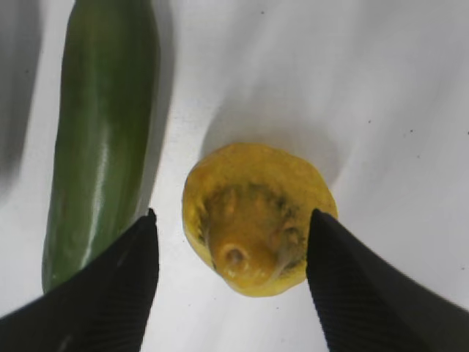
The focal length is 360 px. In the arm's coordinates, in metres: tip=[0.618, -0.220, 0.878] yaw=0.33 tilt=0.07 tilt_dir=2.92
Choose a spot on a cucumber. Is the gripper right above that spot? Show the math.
Cucumber: at (111, 51)
Where the gripper would land: (232, 238)
Offset right in the image ≈ -0.050 m
Offset up in the image ≈ 0.056 m
Image right, in the arm's axes = (cos(yaw), sin(yaw)) = (cos(0.33), sin(0.33)) = (0.946, 0.324)
Image up, in the arm's axes = (-sin(yaw), cos(yaw)) = (-0.324, 0.946)
Move = offset right × image right + offset up × image up = -0.050 × (0.946, 0.324) + 0.056 × (-0.324, 0.946) = (-0.065, 0.037) m
Target = tip + move = (0.618, -0.220) + (-0.065, 0.037) = (0.553, -0.183) m
Length of the move = √((-0.065)² + 0.037²) = 0.075 m
Lined up (within 0.02 m)? 0.075 ≥ 0.02, so no
